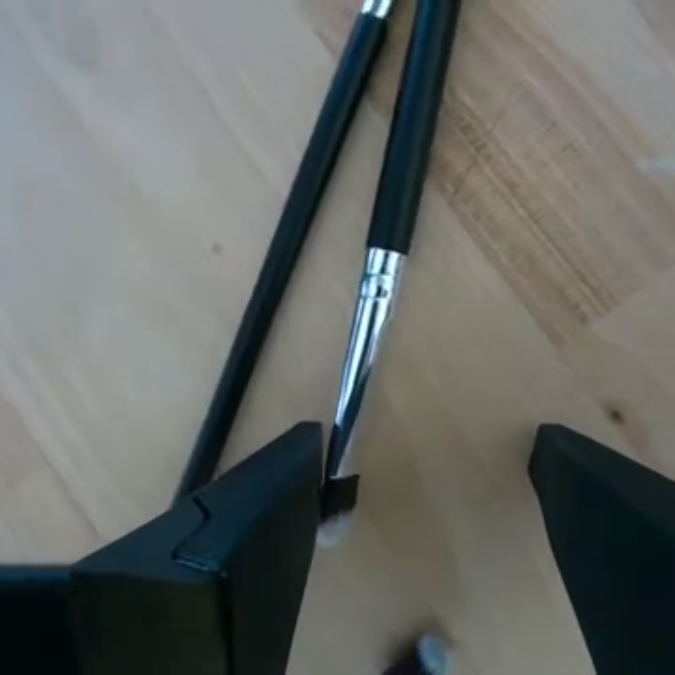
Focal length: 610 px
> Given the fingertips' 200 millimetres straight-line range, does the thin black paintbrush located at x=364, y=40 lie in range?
yep
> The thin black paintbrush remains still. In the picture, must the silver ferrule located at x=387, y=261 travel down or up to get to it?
up
